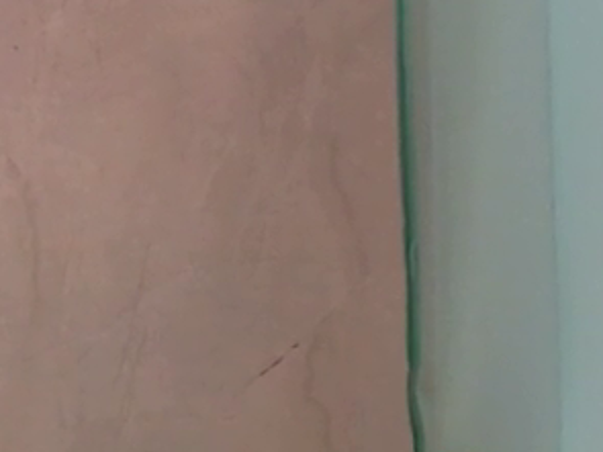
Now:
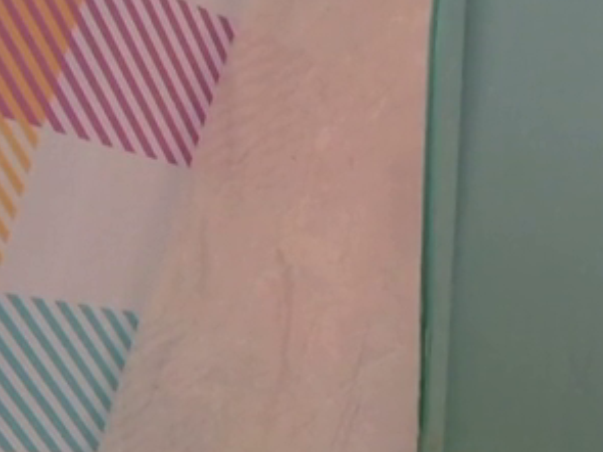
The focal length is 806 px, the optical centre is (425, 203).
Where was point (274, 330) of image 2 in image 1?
[17, 257]
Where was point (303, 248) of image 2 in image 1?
[44, 158]
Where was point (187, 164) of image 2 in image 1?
out of view
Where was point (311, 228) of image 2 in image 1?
[52, 133]
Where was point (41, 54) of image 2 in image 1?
out of view
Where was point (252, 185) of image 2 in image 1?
out of view
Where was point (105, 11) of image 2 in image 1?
out of view
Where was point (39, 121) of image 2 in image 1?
out of view
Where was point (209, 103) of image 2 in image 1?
out of view
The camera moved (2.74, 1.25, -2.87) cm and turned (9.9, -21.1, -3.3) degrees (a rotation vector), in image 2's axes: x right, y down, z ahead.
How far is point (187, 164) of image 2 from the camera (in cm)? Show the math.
Match in image 1: out of view, so can't triangulate
Depth by eye ≈ 45.6 cm
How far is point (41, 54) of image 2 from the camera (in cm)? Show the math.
Match in image 1: out of view, so can't triangulate
Depth by eye ≈ 39.9 cm
